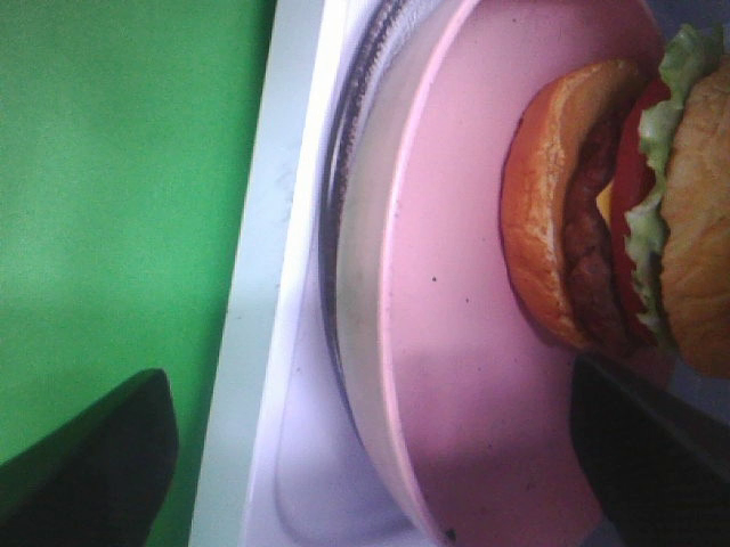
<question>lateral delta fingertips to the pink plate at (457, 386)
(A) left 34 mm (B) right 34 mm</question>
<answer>(B) right 34 mm</answer>
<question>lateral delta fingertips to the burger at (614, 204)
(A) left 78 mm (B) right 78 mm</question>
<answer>(B) right 78 mm</answer>
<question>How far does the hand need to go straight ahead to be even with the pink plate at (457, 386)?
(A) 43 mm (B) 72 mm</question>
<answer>(B) 72 mm</answer>
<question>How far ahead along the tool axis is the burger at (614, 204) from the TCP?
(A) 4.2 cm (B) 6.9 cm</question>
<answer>(B) 6.9 cm</answer>
